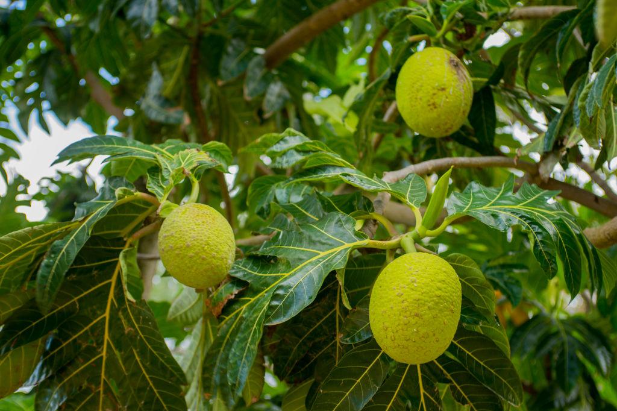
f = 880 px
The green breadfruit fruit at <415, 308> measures 0.4 ft across.
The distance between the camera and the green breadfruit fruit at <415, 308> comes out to 4.2 ft.
